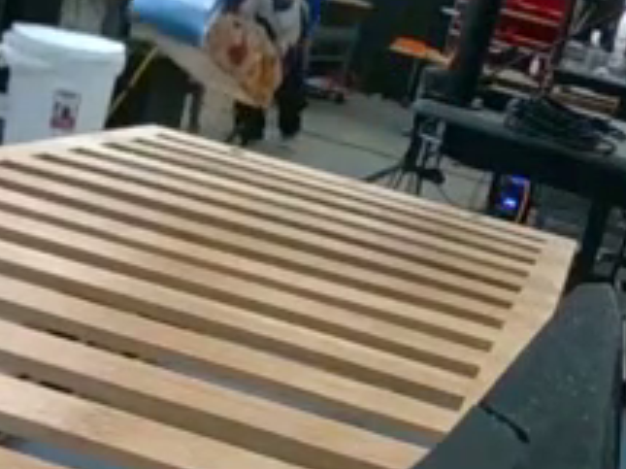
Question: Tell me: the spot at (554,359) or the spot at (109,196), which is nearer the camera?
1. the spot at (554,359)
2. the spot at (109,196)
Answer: 1.

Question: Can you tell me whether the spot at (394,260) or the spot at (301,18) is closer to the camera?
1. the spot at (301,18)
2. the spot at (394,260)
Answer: 2.

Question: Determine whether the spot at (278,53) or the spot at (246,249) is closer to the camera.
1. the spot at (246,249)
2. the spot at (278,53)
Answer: 1.

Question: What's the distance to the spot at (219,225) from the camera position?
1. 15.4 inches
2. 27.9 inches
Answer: 1.

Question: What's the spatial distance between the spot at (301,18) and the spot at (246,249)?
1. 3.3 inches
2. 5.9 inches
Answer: 2.

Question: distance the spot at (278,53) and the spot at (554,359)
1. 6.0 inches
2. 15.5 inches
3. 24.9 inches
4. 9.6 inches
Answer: 2.

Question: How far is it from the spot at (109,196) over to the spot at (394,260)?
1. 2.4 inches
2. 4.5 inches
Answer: 2.

